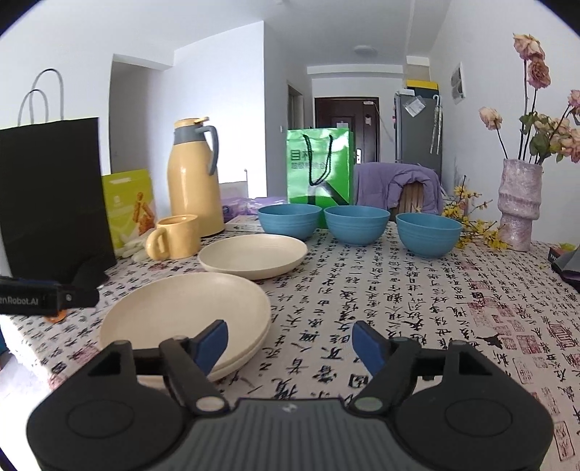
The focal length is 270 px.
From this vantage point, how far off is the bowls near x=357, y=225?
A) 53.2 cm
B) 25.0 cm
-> A
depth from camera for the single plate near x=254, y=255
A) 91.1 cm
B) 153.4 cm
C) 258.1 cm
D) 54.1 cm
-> D
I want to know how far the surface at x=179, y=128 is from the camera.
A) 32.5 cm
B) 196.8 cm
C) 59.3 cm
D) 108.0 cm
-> C
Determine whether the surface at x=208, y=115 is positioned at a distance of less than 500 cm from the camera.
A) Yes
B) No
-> A
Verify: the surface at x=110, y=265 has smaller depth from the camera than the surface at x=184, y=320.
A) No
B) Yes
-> A
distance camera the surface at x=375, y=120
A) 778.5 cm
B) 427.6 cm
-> B
